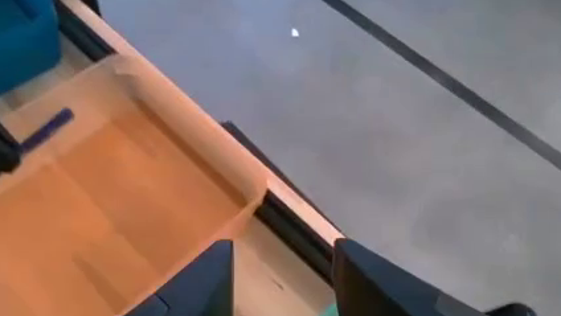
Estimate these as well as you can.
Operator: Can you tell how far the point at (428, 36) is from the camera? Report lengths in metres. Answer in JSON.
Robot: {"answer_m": 2.008}
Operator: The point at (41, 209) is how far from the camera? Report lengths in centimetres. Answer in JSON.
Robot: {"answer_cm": 35.5}
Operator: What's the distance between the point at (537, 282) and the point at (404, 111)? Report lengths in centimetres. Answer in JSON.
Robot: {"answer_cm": 74.5}
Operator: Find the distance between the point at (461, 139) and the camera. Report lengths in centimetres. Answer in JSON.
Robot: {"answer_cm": 169.5}
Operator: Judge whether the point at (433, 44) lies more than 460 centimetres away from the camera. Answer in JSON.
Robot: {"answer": false}
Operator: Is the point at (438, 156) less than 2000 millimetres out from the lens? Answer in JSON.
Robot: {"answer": true}
